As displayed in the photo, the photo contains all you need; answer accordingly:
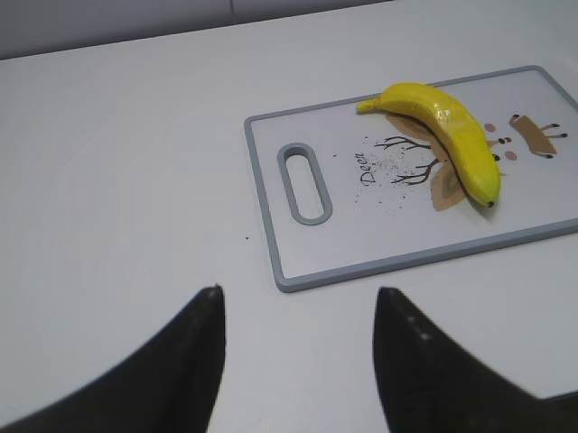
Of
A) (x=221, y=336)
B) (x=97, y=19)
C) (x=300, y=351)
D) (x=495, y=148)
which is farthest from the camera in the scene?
(x=97, y=19)

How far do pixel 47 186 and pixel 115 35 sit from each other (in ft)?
0.98

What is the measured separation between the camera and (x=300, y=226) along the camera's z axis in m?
0.41

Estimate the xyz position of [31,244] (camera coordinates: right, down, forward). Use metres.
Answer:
(-0.246, 0.039, 0.422)

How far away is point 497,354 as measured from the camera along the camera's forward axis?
0.34 meters

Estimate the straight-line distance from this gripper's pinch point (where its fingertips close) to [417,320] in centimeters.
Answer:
3.5

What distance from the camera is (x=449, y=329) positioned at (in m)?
0.35

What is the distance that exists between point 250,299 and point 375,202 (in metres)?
0.15

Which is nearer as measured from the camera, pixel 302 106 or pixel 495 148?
pixel 495 148

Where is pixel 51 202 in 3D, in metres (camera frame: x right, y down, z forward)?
(-0.244, -0.001, 0.453)

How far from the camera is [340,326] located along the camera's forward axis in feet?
1.16

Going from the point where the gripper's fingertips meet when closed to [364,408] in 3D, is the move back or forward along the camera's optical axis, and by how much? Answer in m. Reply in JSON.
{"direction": "forward", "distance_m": 0.196}

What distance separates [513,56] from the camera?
0.56 meters

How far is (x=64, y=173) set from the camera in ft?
1.57

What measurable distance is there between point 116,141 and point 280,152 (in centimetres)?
19.0

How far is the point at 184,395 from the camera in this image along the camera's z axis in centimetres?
8.3

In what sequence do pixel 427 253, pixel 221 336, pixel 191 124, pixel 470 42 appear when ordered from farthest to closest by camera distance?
1. pixel 470 42
2. pixel 191 124
3. pixel 427 253
4. pixel 221 336

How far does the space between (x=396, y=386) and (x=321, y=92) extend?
0.47m

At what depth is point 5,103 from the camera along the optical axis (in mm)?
562

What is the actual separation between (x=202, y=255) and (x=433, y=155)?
252 mm

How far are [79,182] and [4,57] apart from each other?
328 millimetres

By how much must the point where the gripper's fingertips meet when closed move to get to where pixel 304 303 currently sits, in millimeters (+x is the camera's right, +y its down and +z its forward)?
(9, 51, 248)

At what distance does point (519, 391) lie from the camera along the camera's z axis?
0.240ft

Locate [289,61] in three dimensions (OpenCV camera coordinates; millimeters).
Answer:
(-3, -186, 584)

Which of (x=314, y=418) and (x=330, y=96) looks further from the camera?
(x=330, y=96)

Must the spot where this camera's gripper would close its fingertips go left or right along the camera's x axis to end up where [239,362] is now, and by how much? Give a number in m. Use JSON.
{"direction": "left", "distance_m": 0.042}

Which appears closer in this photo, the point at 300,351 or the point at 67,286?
the point at 300,351
